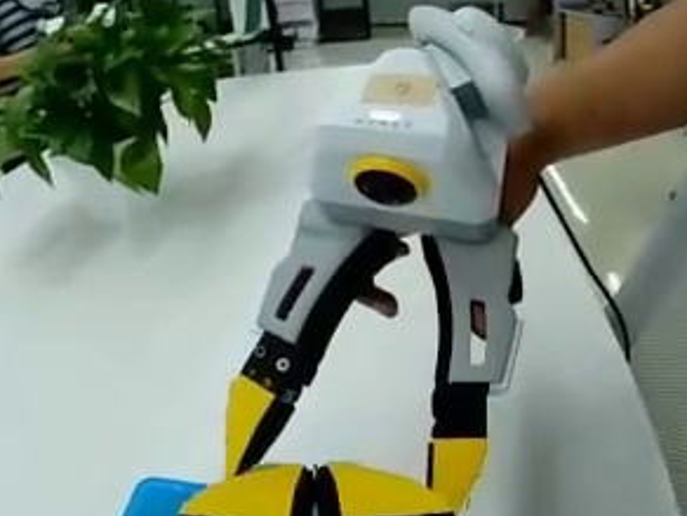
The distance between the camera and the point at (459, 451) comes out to 18 centimetres.
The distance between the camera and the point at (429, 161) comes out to 16 centimetres.
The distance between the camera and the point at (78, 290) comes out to 54 centimetres.
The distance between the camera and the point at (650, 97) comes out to 22 centimetres.
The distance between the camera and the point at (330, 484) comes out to 11 centimetres.
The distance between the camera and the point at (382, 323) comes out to 46 centimetres.
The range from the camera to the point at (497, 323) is 19 centimetres.
